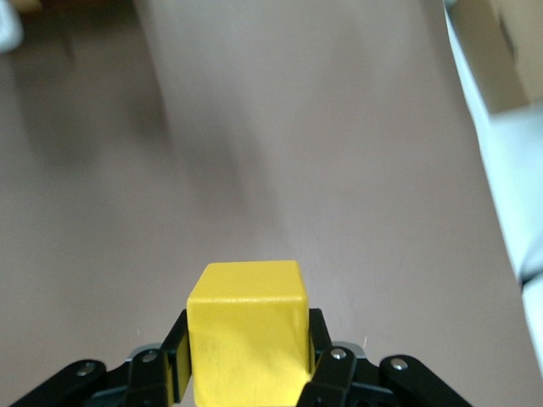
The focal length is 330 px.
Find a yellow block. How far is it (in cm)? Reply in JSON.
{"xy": [248, 309], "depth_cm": 13.2}
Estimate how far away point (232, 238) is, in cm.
40.0
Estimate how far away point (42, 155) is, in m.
0.39
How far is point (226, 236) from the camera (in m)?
0.40
